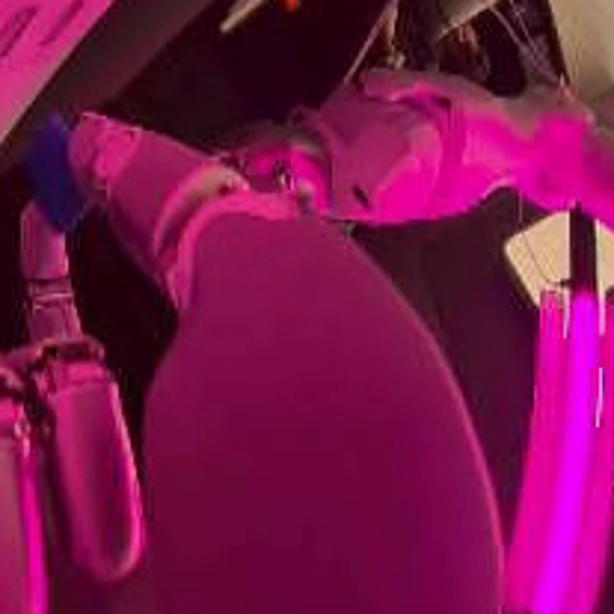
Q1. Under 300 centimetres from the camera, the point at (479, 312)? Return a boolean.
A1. true

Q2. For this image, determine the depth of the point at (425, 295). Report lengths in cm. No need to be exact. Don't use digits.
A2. two hundred twenty-four centimetres

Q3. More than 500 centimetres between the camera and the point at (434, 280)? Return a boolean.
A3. false

